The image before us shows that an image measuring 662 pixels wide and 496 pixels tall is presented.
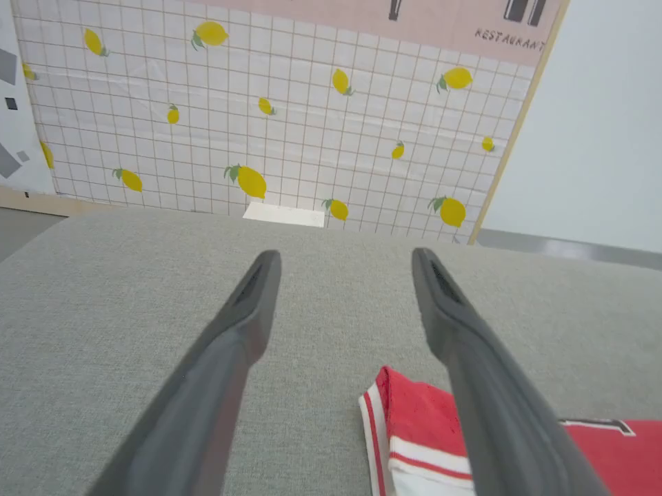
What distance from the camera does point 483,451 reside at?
0.198 ft

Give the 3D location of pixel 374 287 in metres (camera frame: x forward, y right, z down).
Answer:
(0.362, 0.047, 0.042)

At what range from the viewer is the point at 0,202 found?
1.014 metres

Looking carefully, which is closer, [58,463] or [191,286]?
[58,463]

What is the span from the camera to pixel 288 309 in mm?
317

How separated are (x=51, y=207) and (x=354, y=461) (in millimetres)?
1220

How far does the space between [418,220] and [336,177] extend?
28.5 centimetres

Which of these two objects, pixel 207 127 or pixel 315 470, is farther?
pixel 207 127

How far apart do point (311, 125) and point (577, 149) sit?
0.857m

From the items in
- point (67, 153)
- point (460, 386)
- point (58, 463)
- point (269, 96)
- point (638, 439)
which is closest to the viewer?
point (460, 386)

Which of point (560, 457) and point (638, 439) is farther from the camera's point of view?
point (638, 439)

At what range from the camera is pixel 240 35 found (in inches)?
29.74

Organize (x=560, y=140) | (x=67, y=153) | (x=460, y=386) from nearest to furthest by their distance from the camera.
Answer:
1. (x=460, y=386)
2. (x=67, y=153)
3. (x=560, y=140)

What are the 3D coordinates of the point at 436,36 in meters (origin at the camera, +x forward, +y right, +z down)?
(0.757, 0.247, -0.495)

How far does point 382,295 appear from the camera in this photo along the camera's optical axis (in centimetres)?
35.1

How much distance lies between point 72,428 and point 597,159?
1393 mm

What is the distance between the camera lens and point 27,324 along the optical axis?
0.899ft

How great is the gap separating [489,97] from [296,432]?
0.893m

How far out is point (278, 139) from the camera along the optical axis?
888 millimetres

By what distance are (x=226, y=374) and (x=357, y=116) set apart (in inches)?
34.28

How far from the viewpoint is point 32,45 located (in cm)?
76.4

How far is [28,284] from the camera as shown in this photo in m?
0.315

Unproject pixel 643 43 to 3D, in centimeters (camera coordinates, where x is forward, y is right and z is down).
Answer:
(86.8, 87.8, -57.4)
